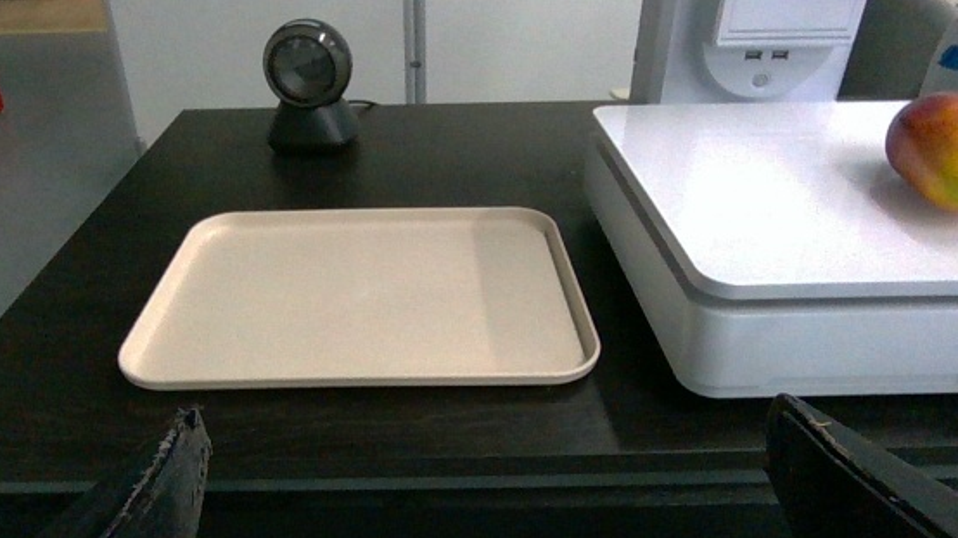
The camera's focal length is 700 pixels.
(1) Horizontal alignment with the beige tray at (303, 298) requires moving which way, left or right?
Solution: left
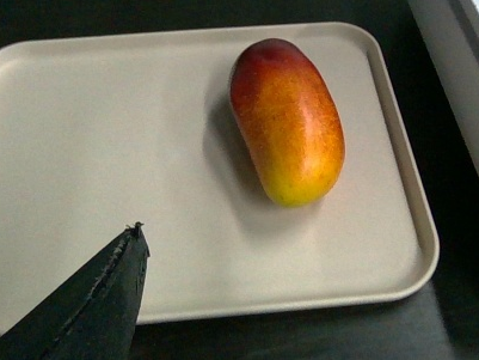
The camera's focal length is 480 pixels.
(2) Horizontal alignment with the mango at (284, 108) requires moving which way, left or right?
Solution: left
